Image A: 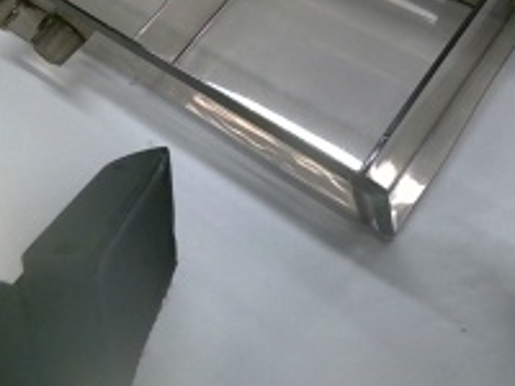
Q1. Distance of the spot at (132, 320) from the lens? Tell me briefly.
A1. Close to 3.1 inches.

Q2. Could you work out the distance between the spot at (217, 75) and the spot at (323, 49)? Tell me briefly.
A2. They're about 1.2 inches apart.

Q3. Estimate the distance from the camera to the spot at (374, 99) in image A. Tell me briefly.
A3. 5.5 inches.

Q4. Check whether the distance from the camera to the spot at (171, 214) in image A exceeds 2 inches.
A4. Yep.

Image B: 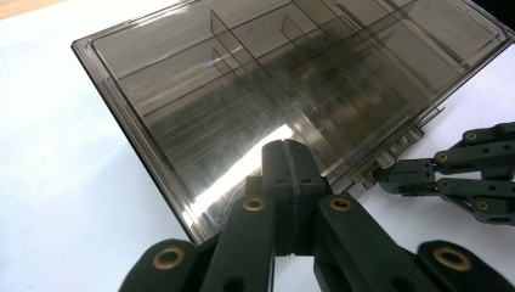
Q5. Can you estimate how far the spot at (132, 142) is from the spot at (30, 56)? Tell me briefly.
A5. It's about 8.2 inches.

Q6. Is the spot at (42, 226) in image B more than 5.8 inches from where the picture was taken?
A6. Yep.

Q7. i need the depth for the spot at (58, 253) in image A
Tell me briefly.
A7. About 2.7 inches from the camera.

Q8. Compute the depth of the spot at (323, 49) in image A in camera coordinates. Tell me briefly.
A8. 5.9 inches.

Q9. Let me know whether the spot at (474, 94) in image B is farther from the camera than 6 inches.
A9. Yep.

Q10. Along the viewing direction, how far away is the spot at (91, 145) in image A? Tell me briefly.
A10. Depth: 6.2 inches.

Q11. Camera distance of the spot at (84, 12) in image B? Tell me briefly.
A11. I'd estimate 10.2 inches.

